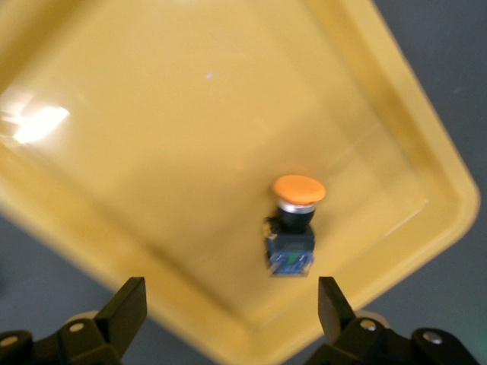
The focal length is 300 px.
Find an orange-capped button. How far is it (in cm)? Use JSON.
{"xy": [297, 189], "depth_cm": 22.0}
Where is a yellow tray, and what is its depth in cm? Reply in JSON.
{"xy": [196, 102], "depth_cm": 21.3}
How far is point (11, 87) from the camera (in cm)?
19.4
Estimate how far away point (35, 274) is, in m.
0.25
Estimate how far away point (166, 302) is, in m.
0.24
